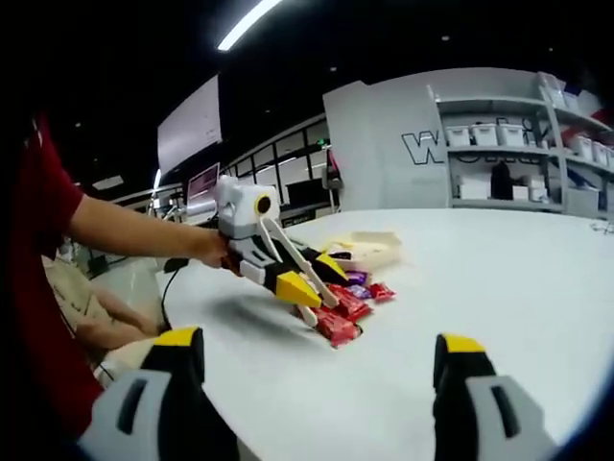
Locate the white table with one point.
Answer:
(537, 288)

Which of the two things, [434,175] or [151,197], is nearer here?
[434,175]

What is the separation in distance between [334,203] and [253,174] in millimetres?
2741

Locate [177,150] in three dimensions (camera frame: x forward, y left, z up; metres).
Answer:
(0.752, 0.705, 0.459)

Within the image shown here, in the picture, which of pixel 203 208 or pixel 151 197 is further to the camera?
pixel 151 197

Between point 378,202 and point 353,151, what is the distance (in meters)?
0.799

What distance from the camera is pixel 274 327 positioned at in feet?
0.750

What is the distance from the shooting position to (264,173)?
14.704ft

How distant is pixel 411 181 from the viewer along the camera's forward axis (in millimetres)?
2399

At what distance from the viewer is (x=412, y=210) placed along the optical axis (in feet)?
3.358

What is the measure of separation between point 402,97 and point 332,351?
3029mm

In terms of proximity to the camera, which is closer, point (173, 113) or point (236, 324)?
point (236, 324)

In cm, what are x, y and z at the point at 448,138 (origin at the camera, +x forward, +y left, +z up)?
(155.6, -135.4, 106.4)

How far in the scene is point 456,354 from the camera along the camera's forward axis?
0.218 feet

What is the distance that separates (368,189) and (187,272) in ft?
8.330

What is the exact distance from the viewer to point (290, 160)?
13.136 ft

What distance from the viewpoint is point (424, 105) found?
1.935 m

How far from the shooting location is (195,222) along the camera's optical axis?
0.756 m
